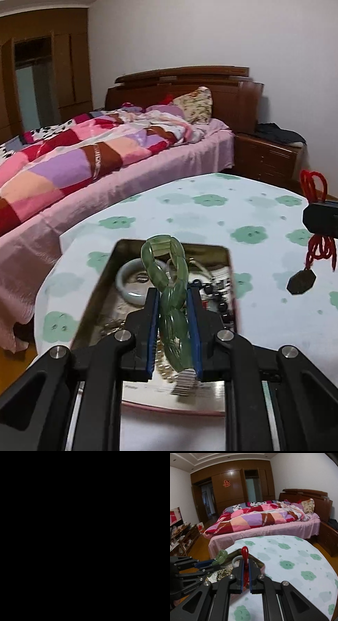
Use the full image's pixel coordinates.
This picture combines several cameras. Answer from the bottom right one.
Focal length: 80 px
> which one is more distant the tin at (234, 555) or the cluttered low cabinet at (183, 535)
The farther one is the cluttered low cabinet.
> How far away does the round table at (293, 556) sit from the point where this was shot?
About 32.3 centimeters.
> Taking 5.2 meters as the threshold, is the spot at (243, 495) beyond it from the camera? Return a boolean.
false
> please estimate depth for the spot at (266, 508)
About 126.6 centimeters from the camera.
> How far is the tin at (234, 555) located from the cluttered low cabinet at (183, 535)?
~173.5 centimeters
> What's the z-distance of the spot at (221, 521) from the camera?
Approximately 113.2 centimeters.
